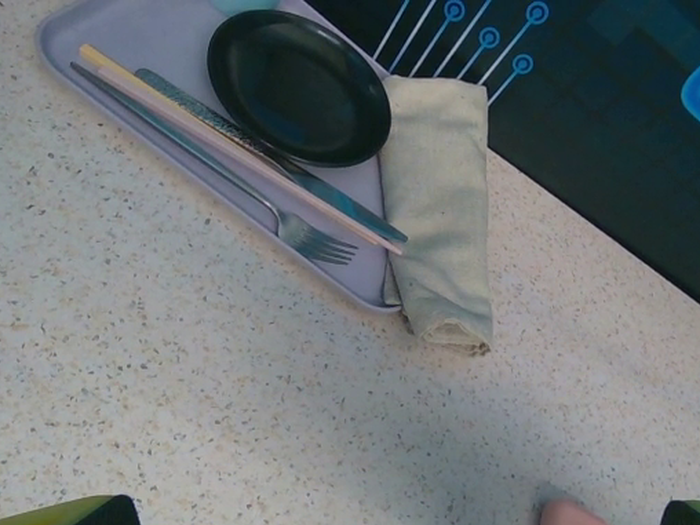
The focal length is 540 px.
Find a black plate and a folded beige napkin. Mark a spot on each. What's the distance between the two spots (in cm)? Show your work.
Black plate: at (299, 86), depth ≈ 43.2 cm
Folded beige napkin: at (440, 206), depth ≈ 43.6 cm
Gap across the image ≈ 14.9 cm
Depth gap = 43.6 − 43.2 = 0.4 cm
Distance = √(gap across the image² + depth gap²) = √(14.9² + 0.4²) = 14.9 cm
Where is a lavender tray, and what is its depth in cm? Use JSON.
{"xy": [80, 42], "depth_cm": 36.2}
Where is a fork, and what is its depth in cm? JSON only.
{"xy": [280, 221], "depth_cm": 37.9}
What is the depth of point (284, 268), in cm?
37.8
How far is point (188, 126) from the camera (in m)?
0.37
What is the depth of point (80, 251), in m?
0.32
